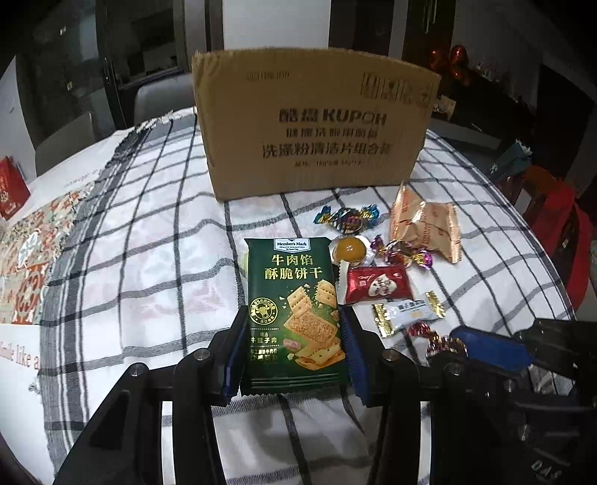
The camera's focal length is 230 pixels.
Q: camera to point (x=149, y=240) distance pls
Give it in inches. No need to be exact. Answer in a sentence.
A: The depth at point (x=149, y=240) is 8 inches.
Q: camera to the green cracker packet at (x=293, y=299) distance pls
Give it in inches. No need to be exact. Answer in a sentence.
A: The depth at the green cracker packet at (x=293, y=299) is 4 inches.
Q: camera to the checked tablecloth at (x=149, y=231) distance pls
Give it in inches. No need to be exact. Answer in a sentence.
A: The depth at the checked tablecloth at (x=149, y=231) is 8 inches.
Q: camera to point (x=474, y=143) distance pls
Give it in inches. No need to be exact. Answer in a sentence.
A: The depth at point (x=474, y=143) is 81 inches.
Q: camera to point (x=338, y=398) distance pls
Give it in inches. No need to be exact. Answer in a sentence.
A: The depth at point (x=338, y=398) is 5 inches.
